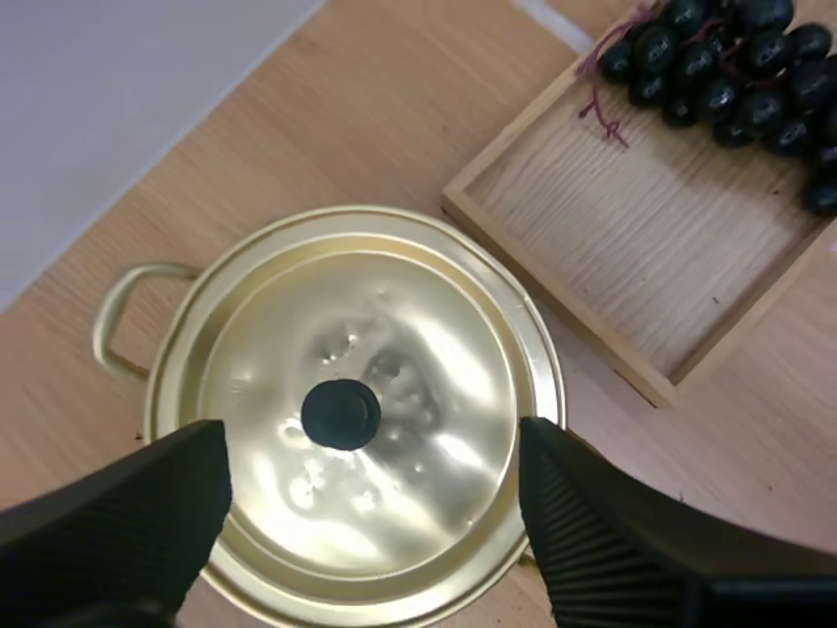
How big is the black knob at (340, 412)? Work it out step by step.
Real size: about 2.4 cm
Endpoints: (334, 447), (348, 378)
Apparent size = sqrt((348 - 334)^2 + (447 - 378)^2) = 70 px
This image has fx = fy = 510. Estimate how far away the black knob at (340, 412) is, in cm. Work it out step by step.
Distance from the camera = focal length * real size / apparent size = 510 * 2.4 / 70 = 17.5 cm
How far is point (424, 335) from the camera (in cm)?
20.7
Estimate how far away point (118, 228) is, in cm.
30.1
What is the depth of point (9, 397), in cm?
29.0
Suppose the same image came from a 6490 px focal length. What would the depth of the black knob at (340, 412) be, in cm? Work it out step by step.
Distance from the camera = focal length * real size / apparent size = 6490 * 2.4 / 70 = 222.5 cm
